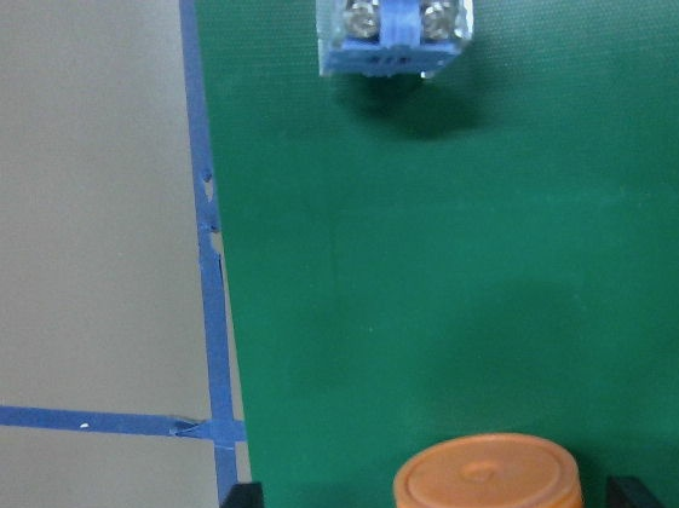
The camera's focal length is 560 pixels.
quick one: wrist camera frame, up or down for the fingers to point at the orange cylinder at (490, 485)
up
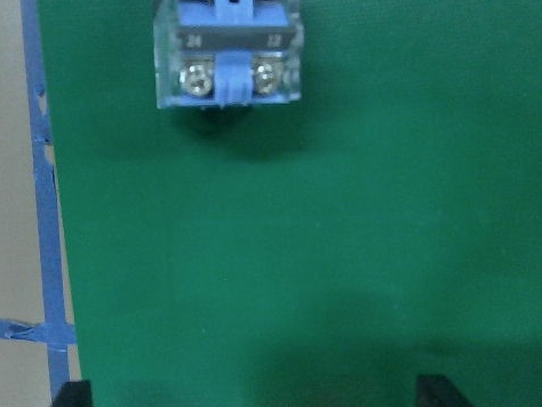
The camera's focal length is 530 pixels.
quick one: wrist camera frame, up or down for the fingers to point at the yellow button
up
